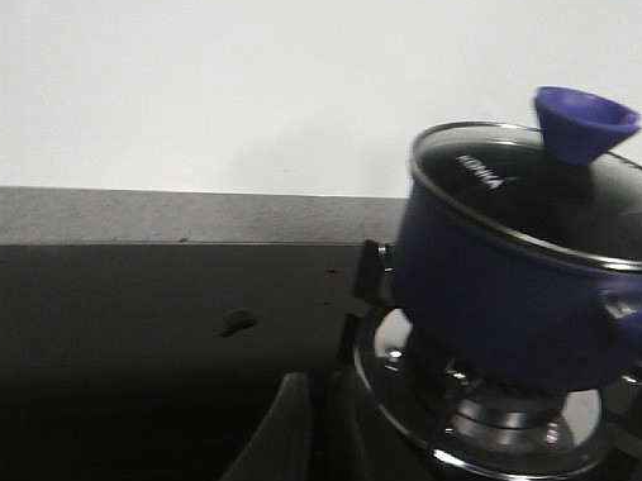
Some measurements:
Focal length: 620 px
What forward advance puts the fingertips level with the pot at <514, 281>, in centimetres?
Looking down the gripper's axis, the fingertips are behind the pot at <514, 281> by 17.6 centimetres.

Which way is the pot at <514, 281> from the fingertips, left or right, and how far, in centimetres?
Measured sideways from the fingers, the position of the pot at <514, 281> is 9.4 centimetres right.

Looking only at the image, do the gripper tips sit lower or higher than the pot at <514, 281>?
In the image, the gripper tips appear lower than the pot at <514, 281>.

